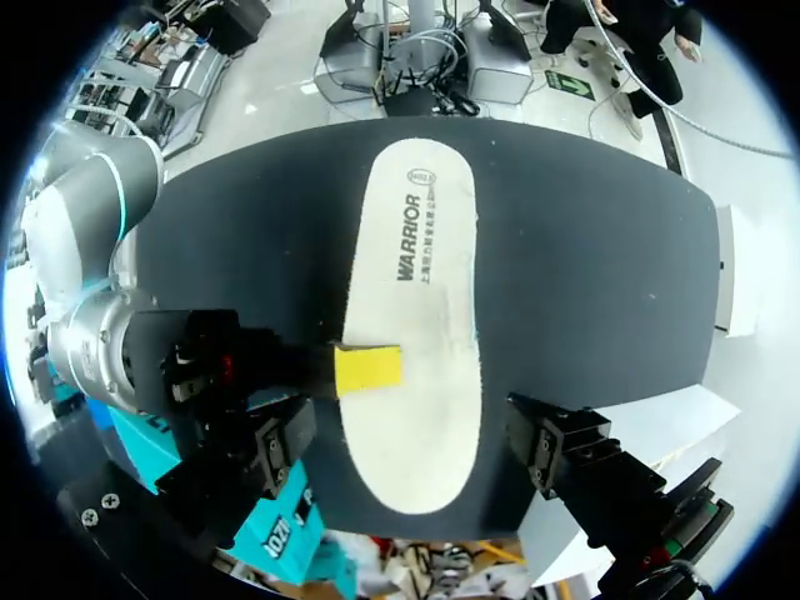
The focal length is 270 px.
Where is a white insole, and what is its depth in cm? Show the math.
Location: (413, 434)
Edges: (345, 326), (474, 326)
Size in the image = 474 - 345 = 129 px
Real size ≈ 7.2 cm
Distance = focal length × real size / size in the image = 270 × 7.2 / 129 = 15.1 cm
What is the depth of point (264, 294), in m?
0.306
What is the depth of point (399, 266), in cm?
14.4
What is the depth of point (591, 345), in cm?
27.5
